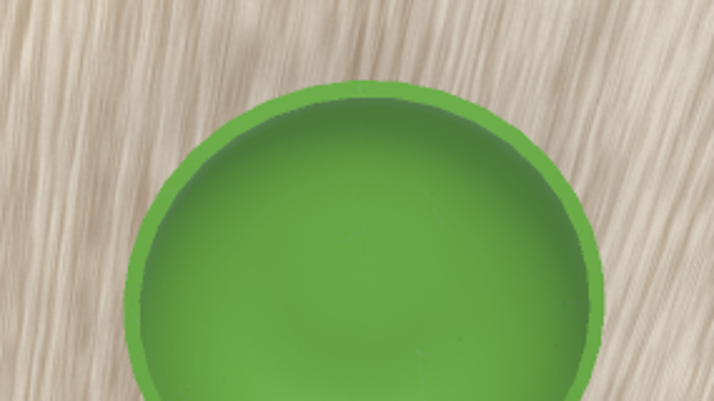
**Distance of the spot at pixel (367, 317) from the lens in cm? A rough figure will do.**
The spot at pixel (367, 317) is at a depth of 22 cm.

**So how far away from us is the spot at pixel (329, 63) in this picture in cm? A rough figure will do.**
In this image, the depth of the spot at pixel (329, 63) is roughly 21 cm.

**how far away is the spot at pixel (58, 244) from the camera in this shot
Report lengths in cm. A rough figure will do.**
Looking through the camera, the spot at pixel (58, 244) is about 22 cm away.

